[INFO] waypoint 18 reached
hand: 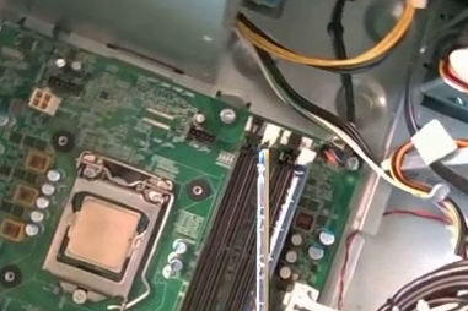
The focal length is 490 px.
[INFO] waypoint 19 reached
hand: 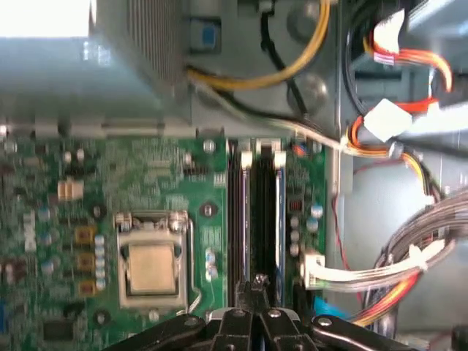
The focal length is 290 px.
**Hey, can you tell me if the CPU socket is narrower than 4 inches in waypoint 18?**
Yes.

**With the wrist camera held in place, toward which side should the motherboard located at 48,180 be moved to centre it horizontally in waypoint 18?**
Right.

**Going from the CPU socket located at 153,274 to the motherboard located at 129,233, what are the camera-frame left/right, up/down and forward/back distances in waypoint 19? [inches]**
0.6 inches to the left, 1.1 inches up, 0.0 inches back.

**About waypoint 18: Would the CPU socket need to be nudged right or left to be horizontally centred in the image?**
Right.

